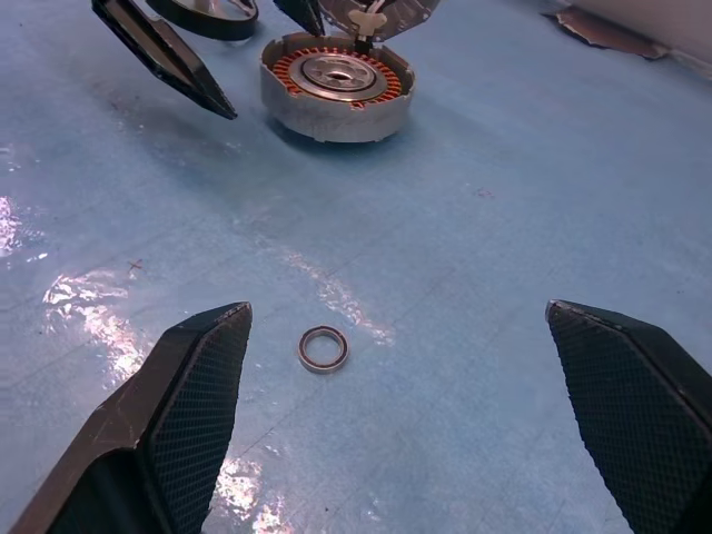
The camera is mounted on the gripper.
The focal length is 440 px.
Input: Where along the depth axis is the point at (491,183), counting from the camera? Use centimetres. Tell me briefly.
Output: Looks like 28.1cm.
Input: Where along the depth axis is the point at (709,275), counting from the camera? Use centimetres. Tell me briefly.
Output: Looks like 25.5cm.
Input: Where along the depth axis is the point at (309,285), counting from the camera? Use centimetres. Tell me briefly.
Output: Looks like 21.0cm.
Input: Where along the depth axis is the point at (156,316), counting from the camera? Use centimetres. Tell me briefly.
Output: Looks like 18.8cm.
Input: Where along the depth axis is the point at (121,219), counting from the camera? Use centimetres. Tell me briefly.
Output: Looks like 21.8cm.
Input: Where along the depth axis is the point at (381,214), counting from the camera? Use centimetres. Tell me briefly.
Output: Looks like 24.8cm.
